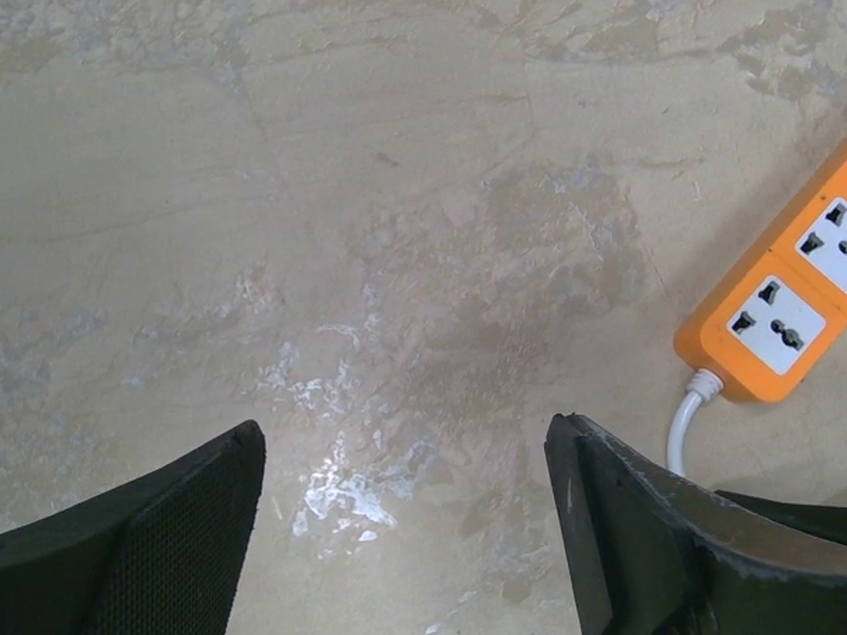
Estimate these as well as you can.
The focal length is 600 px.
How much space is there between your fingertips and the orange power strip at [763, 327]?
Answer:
about 7.6 in
